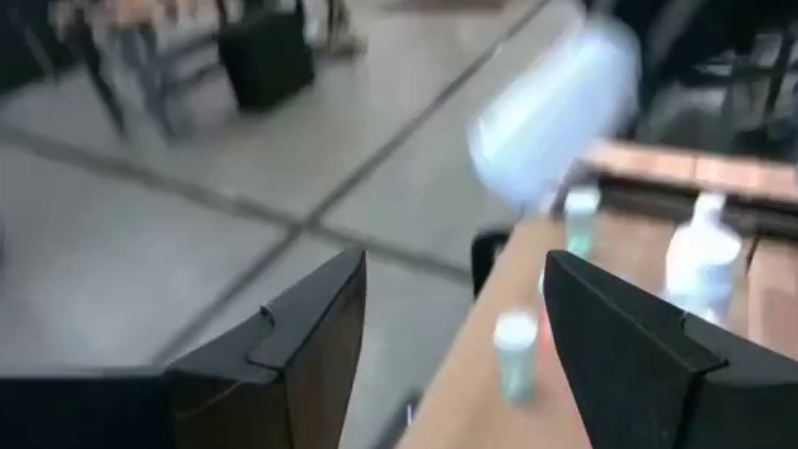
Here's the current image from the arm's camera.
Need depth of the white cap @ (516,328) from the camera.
0.312 m
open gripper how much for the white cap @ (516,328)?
0.027 m
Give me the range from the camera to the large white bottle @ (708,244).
0.318 m
